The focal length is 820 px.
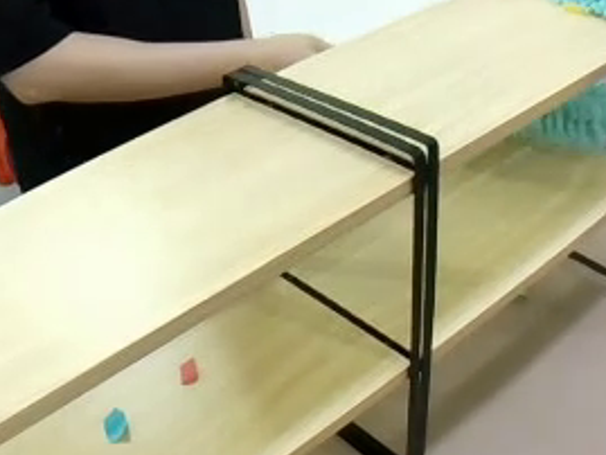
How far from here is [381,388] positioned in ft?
2.100

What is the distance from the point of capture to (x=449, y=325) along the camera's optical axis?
0.695 meters

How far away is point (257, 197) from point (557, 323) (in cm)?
51.3

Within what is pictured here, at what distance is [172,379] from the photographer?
0.657 metres

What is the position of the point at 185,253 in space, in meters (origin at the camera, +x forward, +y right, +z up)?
(0.499, -0.072, -0.016)

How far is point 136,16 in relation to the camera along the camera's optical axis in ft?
2.630

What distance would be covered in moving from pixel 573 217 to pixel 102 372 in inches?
21.78

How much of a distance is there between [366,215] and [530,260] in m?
0.290

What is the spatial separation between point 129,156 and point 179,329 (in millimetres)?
190

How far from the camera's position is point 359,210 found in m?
0.526

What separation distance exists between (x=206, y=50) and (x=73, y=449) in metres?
0.422

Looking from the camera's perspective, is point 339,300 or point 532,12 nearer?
point 339,300

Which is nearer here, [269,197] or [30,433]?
[269,197]

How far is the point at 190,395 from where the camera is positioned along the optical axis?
64.3 centimetres

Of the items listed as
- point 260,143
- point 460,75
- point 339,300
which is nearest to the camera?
point 260,143

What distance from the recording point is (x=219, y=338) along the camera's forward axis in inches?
27.38

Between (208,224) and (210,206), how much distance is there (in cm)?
2.2

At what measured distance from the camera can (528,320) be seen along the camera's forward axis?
0.925m

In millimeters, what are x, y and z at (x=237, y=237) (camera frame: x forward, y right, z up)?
(507, -40, -6)

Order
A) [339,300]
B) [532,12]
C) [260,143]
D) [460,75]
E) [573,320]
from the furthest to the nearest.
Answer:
[573,320], [532,12], [339,300], [460,75], [260,143]

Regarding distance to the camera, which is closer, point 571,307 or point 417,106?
point 417,106

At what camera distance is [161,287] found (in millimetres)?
473

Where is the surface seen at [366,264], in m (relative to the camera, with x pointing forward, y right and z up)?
(0.770, 0.060, -0.034)
